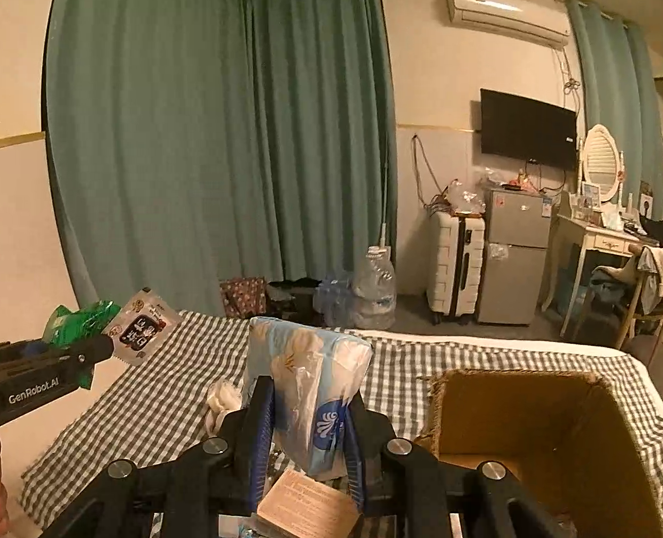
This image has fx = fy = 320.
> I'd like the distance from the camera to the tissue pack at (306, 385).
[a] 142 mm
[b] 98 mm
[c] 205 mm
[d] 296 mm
b
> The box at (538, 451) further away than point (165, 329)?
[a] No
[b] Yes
b
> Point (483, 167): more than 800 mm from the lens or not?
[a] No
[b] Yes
b
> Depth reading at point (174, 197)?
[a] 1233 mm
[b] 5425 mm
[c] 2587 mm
a
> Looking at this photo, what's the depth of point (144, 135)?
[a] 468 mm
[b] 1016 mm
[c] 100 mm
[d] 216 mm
b
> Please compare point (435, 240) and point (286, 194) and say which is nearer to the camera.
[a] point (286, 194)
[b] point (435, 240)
b
